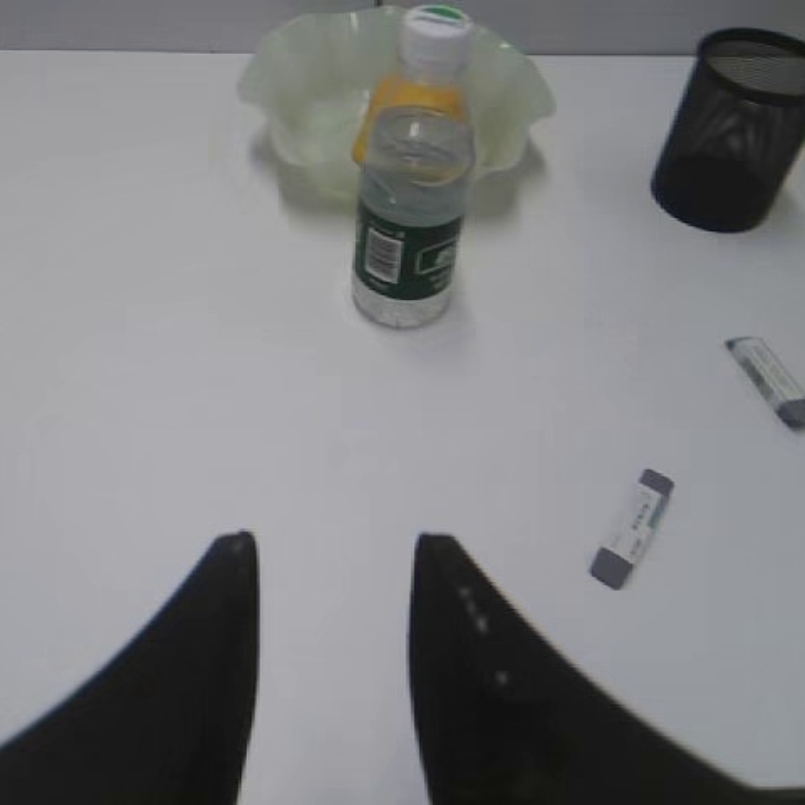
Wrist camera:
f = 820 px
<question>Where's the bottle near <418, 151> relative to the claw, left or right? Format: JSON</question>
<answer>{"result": "right"}</answer>
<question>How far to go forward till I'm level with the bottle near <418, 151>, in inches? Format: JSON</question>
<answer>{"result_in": 12.2}</answer>
